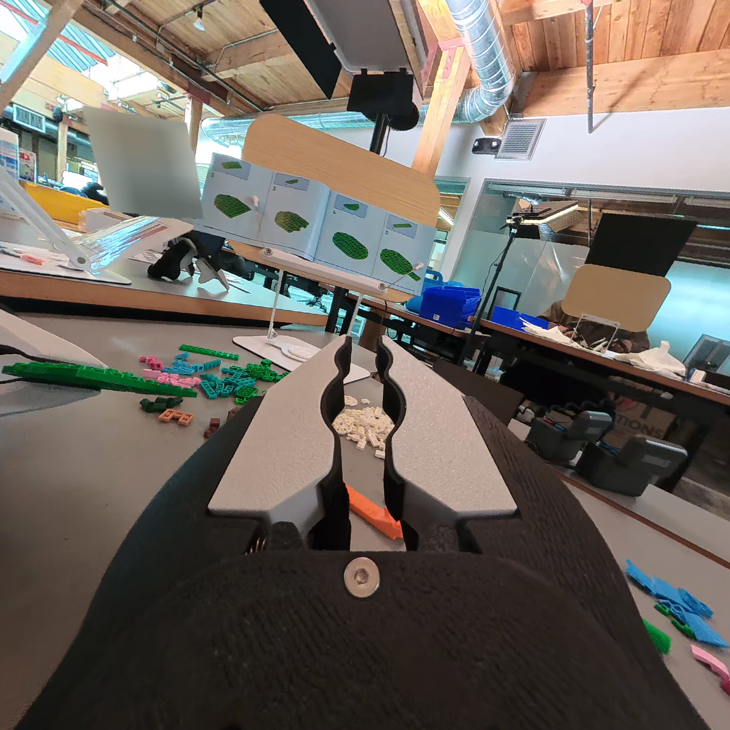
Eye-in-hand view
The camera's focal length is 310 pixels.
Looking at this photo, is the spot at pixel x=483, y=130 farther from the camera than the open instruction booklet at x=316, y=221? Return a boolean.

True

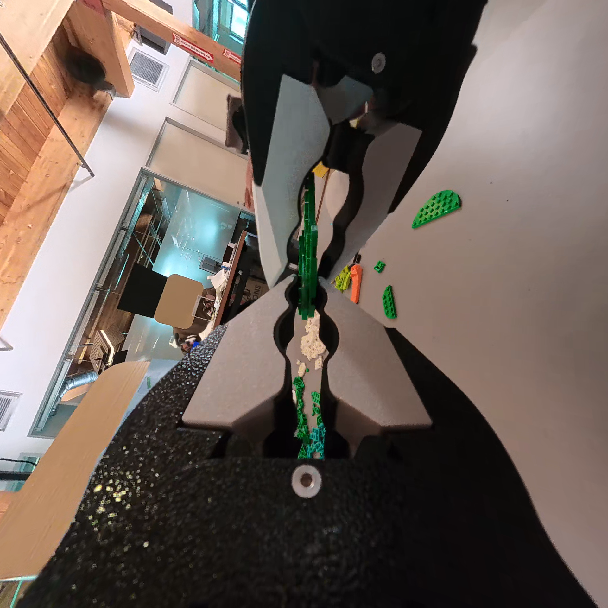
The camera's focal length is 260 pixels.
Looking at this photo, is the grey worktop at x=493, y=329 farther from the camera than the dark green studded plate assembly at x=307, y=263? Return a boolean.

True

